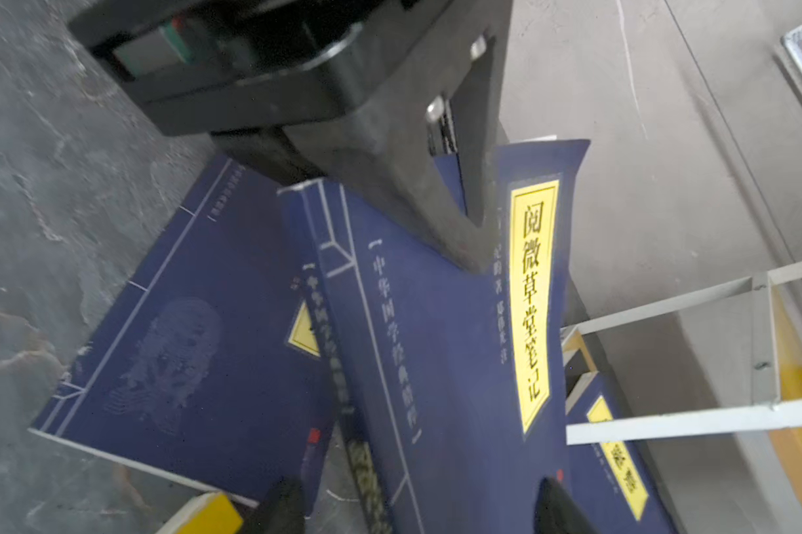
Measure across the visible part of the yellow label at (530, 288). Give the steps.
Actual size ≈ 8.2 cm
Edges: (524, 432), (535, 185)
Apparent size = √((535 - 524)² + (432 - 185)²) = 247 px
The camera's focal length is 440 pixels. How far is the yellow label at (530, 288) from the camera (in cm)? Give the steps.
Depth = focal length × actual size / apparent size = 440 × 8.2 / 247 = 14.6 cm
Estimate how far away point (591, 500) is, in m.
0.328
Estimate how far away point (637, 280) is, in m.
0.569
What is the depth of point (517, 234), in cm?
15.2
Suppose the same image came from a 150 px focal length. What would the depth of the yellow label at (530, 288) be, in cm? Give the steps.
Depth = focal length × actual size / apparent size = 150 × 8.2 / 247 = 5.0 cm
